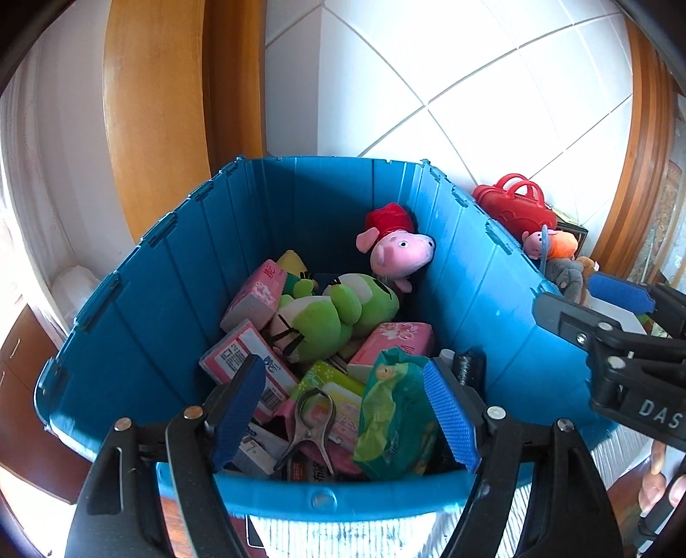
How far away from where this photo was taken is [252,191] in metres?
0.501

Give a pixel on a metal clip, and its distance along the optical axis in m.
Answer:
(313, 425), 0.262 m

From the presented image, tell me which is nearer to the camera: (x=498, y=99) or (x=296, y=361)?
(x=296, y=361)

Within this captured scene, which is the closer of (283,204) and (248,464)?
(248,464)

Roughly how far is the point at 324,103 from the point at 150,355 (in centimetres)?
65.3

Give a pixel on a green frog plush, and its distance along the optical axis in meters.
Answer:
(326,318), 0.335 meters

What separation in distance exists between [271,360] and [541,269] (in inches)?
24.78

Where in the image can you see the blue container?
(172, 301)

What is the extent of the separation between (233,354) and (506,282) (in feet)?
1.009

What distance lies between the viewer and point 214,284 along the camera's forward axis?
0.347 metres

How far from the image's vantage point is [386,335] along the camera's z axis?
0.360 metres

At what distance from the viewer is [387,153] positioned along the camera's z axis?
0.648 meters

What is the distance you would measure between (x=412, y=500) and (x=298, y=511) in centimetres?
4.6

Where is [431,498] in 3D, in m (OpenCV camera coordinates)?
(0.037, 0.086, 0.078)

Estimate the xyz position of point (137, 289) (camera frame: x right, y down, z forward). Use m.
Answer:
(-0.188, 0.000, 0.188)

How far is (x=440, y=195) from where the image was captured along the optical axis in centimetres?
39.5

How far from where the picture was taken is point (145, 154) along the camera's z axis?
0.429m

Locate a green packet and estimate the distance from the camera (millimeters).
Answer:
(395,412), 236 millimeters

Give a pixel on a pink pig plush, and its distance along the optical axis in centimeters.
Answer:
(399, 253), 42.0 centimeters

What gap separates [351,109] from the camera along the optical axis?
561 millimetres

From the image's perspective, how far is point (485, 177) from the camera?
696mm

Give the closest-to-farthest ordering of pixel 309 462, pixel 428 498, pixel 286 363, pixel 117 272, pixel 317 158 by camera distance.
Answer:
pixel 428 498, pixel 117 272, pixel 309 462, pixel 286 363, pixel 317 158
